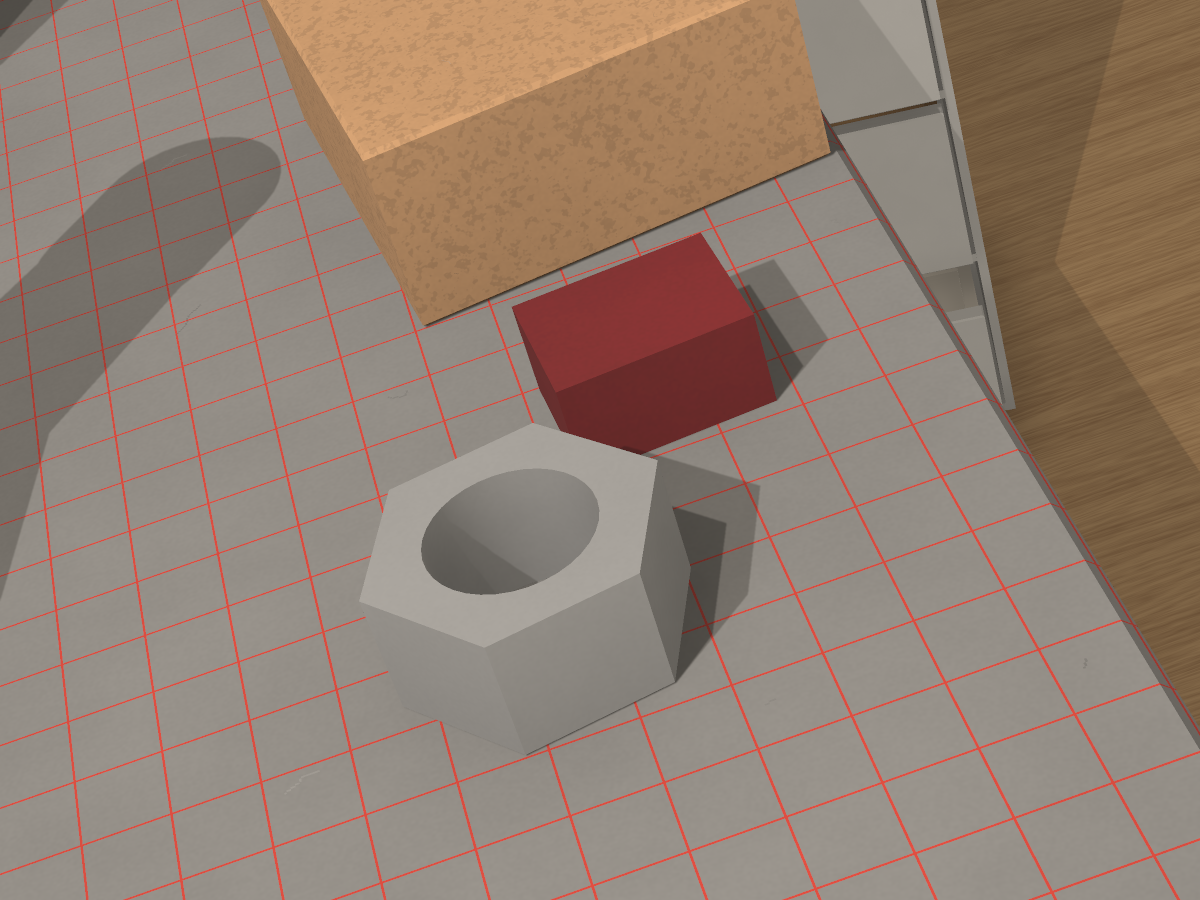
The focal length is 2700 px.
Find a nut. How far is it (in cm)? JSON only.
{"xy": [547, 629], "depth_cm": 34.6}
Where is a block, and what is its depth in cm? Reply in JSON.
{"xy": [647, 349], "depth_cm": 39.0}
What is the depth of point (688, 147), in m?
0.43
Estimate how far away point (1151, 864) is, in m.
0.32
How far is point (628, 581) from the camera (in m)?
0.35
